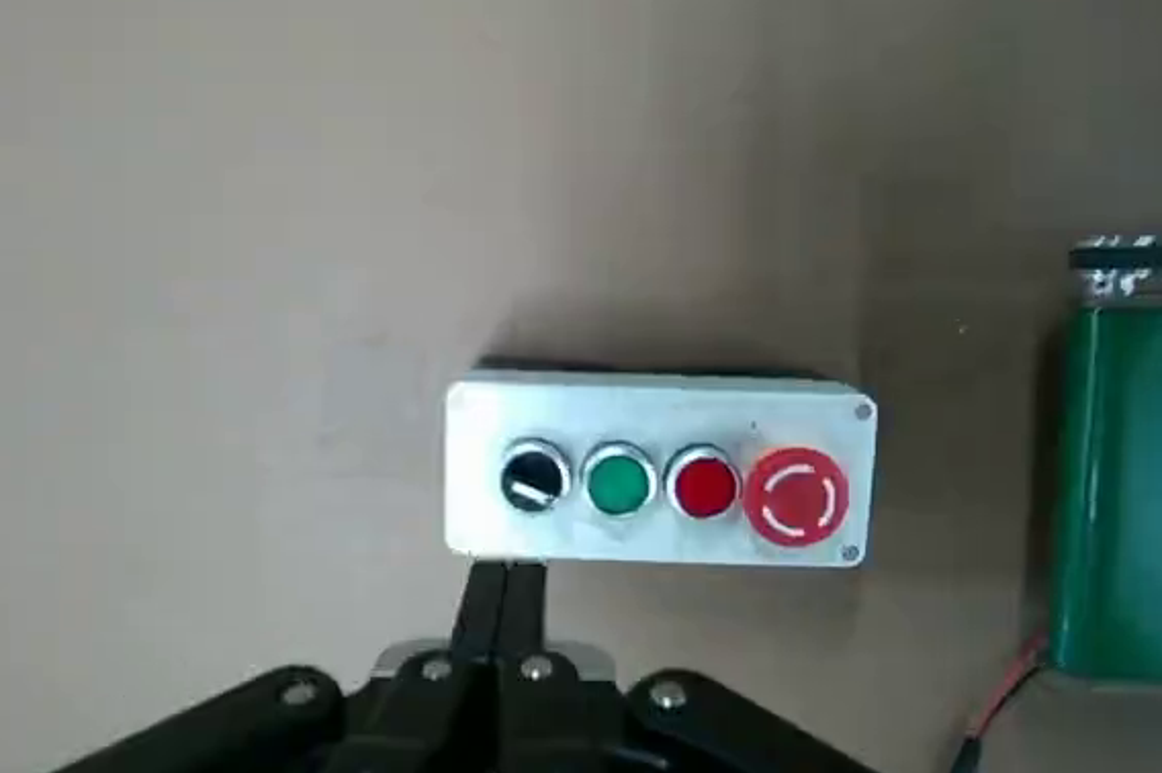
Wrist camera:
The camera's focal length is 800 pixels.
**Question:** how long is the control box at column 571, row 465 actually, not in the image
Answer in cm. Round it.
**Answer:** 17 centimeters.

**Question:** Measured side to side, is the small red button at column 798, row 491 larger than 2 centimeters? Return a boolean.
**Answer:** True

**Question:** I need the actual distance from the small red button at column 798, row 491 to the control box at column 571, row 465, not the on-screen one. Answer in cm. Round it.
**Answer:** 9 centimeters.

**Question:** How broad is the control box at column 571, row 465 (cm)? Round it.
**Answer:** 7 centimeters.

